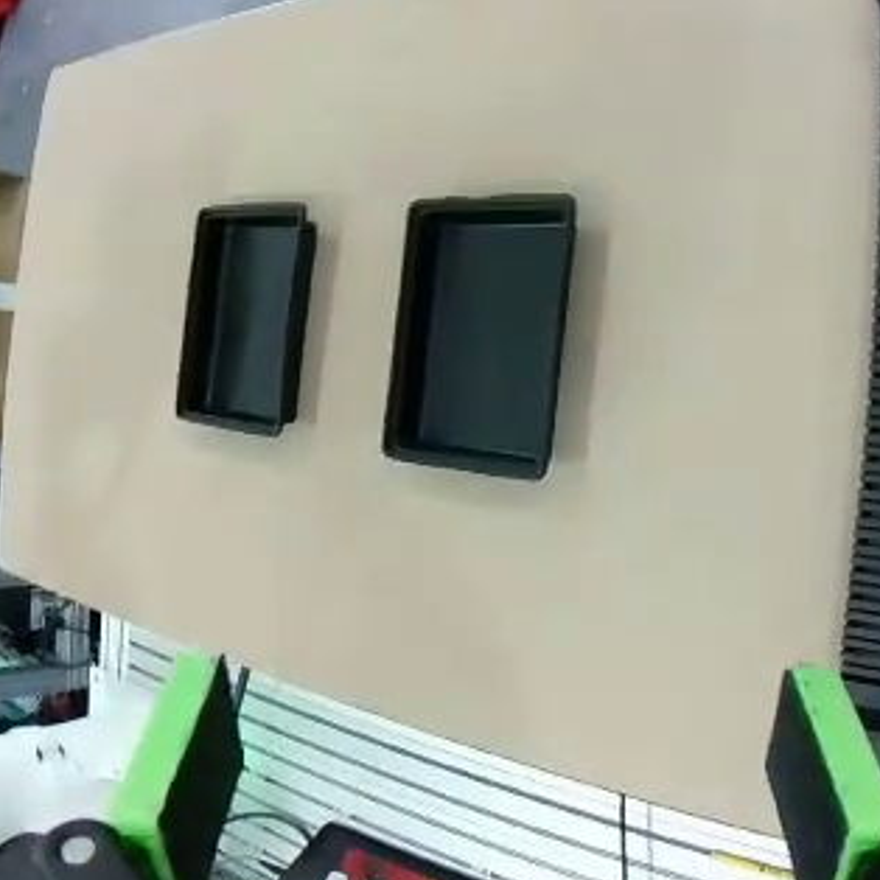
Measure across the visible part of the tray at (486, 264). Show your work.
Physical size ≈ 12.6 cm
Edges: (395, 321), (563, 340)
Size in pixels = √((563 - 395)² + (340 - 321)²) = 169 px
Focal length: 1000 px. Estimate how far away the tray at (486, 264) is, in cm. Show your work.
Depth = focal length × physical size / size in pixels = 1000 × 12.6 / 169 = 74.6 cm
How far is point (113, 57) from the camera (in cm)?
101.1
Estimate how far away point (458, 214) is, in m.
0.714
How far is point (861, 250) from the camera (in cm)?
57.0
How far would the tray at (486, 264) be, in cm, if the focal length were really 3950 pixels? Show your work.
Depth = focal length × physical size / size in pixels = 3950 × 12.6 / 169 = 294.5 cm
